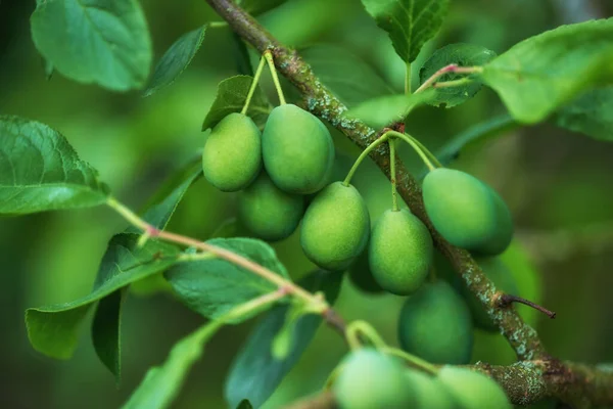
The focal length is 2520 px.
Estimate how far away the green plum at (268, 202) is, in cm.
81.6
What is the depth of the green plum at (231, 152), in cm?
80.1
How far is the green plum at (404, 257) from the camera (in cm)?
80.1
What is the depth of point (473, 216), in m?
0.79
